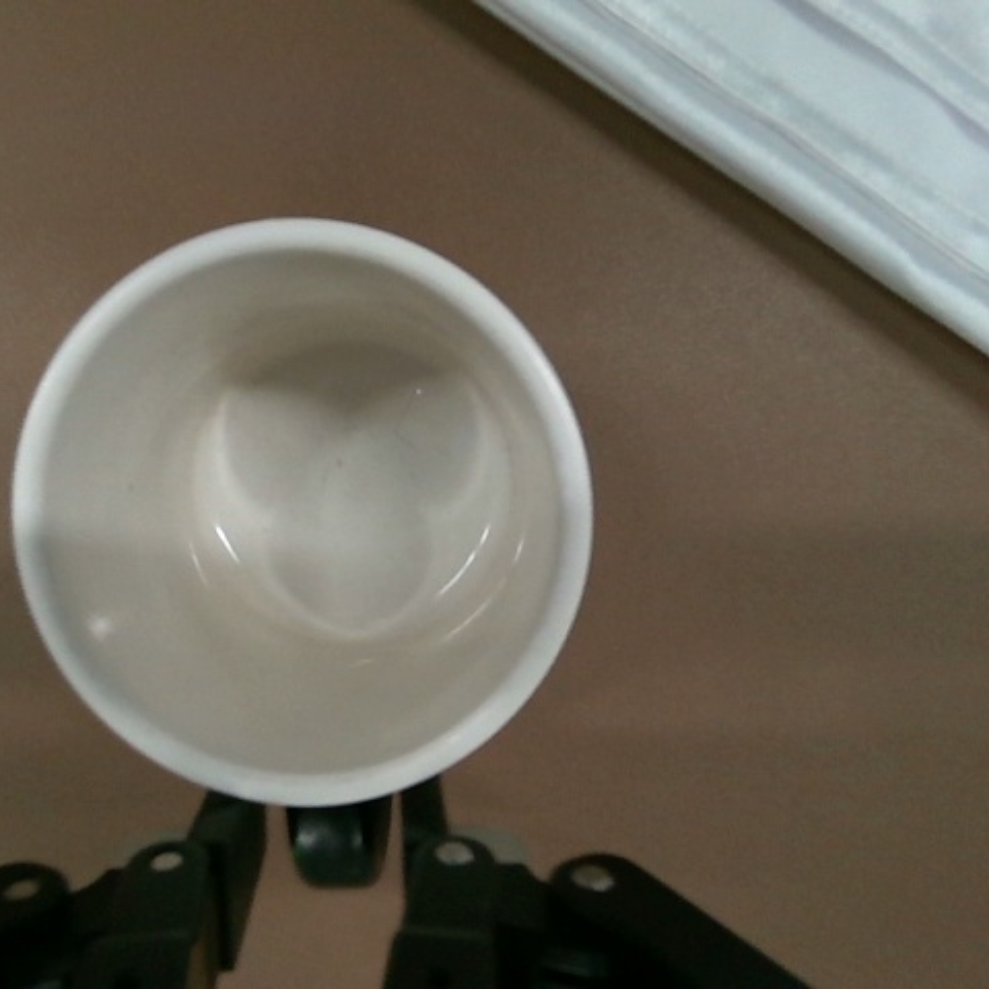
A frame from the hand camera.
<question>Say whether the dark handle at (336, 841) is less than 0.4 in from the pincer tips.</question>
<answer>no</answer>
